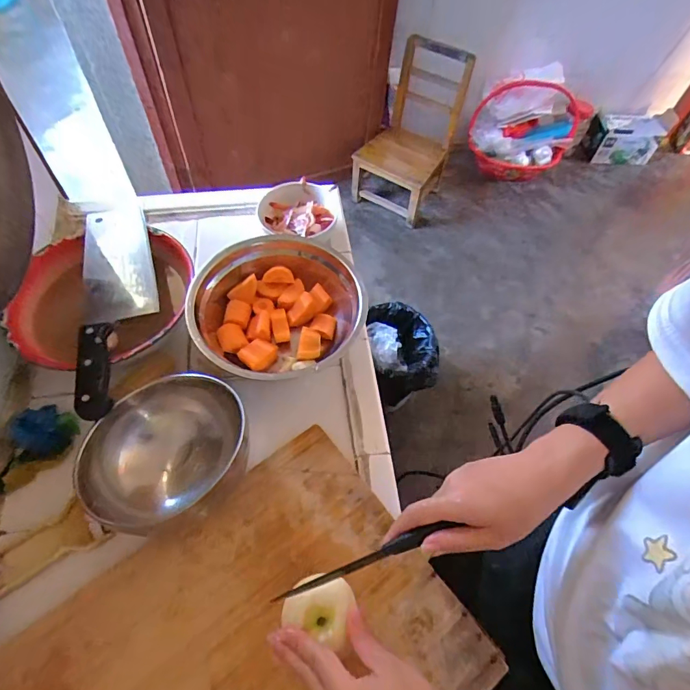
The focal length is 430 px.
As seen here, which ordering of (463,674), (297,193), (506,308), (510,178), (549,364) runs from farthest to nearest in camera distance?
1. (510,178)
2. (506,308)
3. (549,364)
4. (297,193)
5. (463,674)

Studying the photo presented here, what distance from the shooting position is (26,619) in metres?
0.39

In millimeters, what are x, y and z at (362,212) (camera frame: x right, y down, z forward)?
(72, -553, 1792)

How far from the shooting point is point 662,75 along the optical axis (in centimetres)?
187.8

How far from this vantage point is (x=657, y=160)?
6.901 ft

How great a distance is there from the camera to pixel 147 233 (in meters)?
0.55

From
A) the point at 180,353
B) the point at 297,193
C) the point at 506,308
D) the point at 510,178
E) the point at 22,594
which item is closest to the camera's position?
the point at 22,594

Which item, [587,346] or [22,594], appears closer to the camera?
[22,594]

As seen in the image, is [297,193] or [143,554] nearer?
[143,554]

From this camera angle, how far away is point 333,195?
677 mm

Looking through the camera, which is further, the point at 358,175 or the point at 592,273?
the point at 358,175

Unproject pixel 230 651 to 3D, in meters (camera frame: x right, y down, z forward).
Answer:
(-0.098, 0.263, 0.370)

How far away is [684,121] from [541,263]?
110.0 centimetres

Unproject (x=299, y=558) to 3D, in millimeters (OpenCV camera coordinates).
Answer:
(-43, 202, 407)

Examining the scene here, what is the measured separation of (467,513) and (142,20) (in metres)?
1.44

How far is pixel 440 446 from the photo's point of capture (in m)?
1.29

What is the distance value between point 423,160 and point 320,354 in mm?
1403

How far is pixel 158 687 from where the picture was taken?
359 mm

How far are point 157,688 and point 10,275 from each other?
1.295 feet

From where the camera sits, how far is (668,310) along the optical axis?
322mm

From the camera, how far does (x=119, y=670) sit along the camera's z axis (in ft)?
1.20

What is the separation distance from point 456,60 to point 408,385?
116.9cm

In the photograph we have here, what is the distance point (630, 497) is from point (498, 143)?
1.88 m
